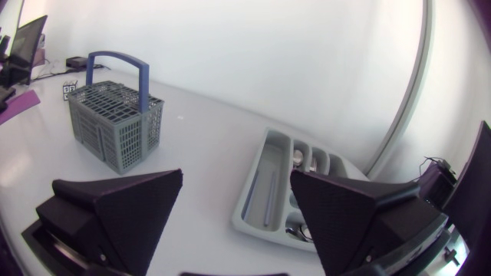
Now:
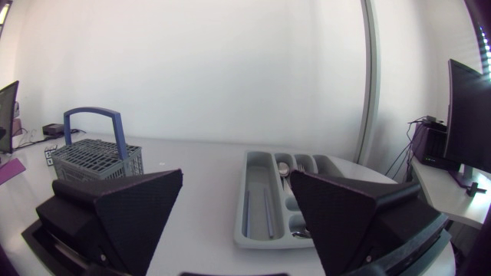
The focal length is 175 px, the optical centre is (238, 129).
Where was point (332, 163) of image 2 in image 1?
[343, 167]
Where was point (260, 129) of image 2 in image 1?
[286, 108]
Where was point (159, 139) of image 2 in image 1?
[184, 90]
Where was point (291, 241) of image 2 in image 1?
[282, 236]
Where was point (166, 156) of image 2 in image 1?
[187, 110]
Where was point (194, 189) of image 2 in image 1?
[206, 154]
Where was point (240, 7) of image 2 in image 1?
out of view
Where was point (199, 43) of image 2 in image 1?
[248, 6]
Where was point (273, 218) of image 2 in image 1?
[273, 206]
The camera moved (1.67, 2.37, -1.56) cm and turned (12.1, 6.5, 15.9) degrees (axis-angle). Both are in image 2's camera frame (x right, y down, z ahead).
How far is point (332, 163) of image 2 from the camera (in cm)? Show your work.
Same point in image 1: (343, 167)
Lens distortion: too large to triangulate
Estimated depth ≈ 47.9 cm
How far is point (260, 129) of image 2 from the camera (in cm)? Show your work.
Same point in image 1: (286, 108)
Lens distortion: small
Without the rotation = (286, 108) rotated by (-12.1, -6.5, -15.9) degrees = (263, 135)
Shift in y = 135 - 129 = 6 px, too small to triangulate
Estimated depth ≈ 81.6 cm
